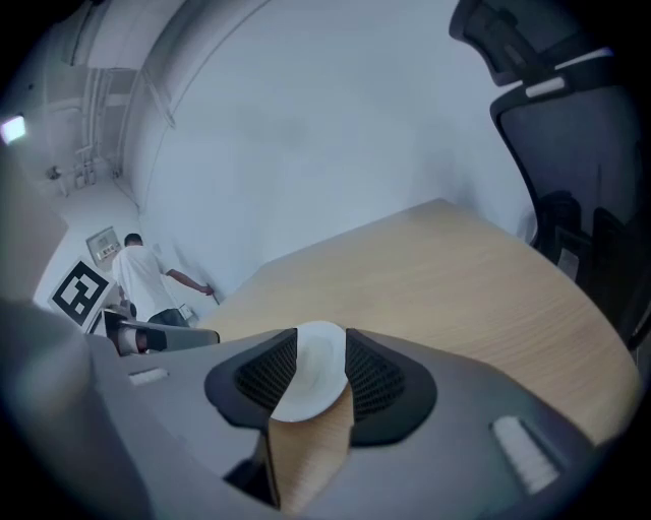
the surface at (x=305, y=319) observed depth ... 283 millimetres
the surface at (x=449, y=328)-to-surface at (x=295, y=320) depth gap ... 160 millimetres
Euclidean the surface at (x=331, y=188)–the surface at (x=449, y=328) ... 601 millimetres
